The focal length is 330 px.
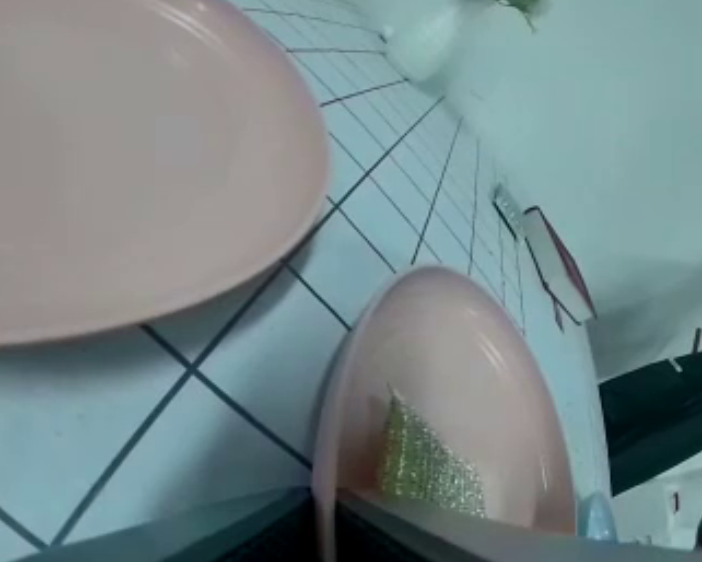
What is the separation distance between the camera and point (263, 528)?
6.9 centimetres

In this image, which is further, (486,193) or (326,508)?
(486,193)

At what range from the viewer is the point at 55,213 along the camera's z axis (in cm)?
8.6

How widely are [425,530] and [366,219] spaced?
185 millimetres

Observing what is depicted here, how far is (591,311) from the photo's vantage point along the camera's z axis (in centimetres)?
66.9

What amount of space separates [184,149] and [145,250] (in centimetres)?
6.0

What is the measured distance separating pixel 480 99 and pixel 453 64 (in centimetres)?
10.8

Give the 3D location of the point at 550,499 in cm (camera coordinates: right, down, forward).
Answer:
(14.9, 15.3, 19.1)

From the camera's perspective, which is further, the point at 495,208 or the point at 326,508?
the point at 495,208

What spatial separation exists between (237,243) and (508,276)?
0.383 meters

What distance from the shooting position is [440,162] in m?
0.422

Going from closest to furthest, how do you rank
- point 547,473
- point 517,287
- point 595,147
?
point 547,473 < point 517,287 < point 595,147

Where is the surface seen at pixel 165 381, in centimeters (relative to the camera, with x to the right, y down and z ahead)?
(-6.0, 3.2, 9.4)

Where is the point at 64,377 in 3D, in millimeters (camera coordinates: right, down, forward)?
(-83, 26, 73)

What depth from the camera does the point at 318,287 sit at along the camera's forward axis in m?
0.162

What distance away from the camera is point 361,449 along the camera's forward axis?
0.125 metres

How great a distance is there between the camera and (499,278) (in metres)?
0.379

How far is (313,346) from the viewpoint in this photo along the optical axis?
0.143 m

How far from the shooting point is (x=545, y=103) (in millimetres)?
732

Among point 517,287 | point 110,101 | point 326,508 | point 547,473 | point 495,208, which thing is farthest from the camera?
point 495,208

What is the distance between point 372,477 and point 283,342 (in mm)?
70
